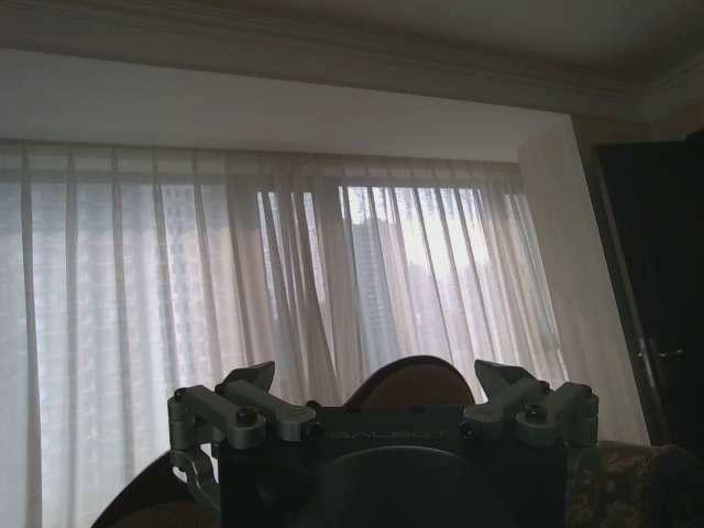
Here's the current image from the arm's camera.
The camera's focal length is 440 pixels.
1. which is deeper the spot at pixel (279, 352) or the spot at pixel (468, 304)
The spot at pixel (468, 304).
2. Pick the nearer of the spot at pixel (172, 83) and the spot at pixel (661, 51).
The spot at pixel (172, 83).
